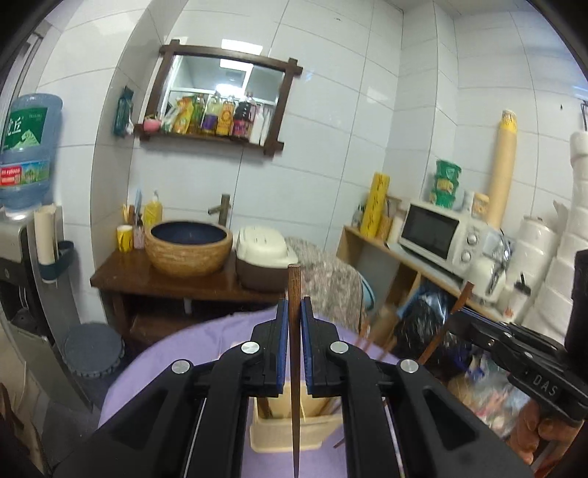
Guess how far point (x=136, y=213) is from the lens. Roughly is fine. Approximately 91 centimetres.
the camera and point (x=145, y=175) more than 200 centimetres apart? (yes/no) No
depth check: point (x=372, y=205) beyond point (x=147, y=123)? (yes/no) Yes
